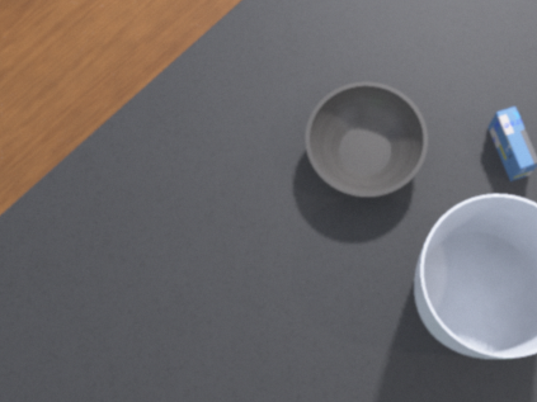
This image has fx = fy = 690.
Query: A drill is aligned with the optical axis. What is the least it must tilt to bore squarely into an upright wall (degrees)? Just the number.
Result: 74
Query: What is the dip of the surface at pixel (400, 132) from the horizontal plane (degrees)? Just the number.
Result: 43
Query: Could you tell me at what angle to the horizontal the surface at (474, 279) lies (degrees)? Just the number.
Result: 0
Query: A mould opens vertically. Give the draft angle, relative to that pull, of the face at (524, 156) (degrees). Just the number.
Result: 89
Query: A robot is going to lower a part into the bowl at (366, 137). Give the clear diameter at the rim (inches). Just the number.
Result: 3.9
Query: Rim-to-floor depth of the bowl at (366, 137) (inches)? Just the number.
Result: 1.3
